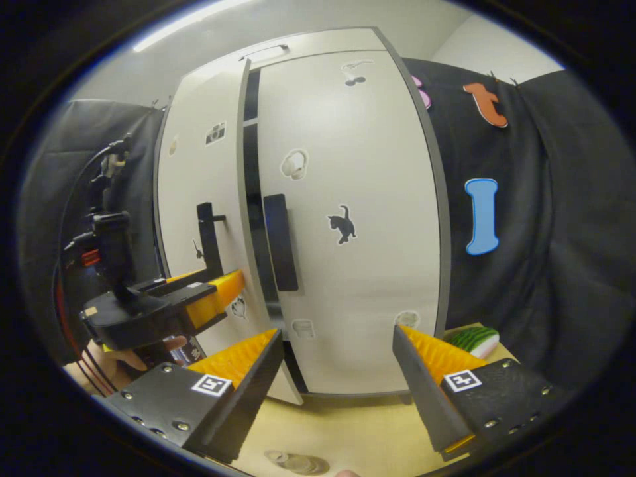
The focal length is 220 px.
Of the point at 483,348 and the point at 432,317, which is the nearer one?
the point at 432,317

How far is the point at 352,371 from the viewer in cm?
31.3

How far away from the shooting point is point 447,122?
51.6cm

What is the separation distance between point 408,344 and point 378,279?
6.95 inches

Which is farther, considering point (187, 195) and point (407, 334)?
point (187, 195)

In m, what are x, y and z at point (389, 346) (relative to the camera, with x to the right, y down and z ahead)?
(0.116, 0.204, 0.293)

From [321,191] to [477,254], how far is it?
2.093 feet

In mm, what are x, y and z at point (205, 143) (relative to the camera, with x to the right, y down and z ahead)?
(-154, -144, 227)

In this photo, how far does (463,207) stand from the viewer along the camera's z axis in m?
0.57

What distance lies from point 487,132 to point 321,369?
0.95 m

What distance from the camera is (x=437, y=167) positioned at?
0.811 ft

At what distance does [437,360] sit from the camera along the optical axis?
84 mm

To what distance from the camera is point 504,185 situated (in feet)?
1.66

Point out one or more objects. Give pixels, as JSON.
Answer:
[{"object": "wooden table", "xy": [347, 430]}]

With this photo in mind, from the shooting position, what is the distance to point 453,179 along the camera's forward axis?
1.835 ft

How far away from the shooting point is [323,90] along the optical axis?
0.837 feet

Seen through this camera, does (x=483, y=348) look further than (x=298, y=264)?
Yes

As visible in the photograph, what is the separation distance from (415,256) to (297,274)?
170 mm
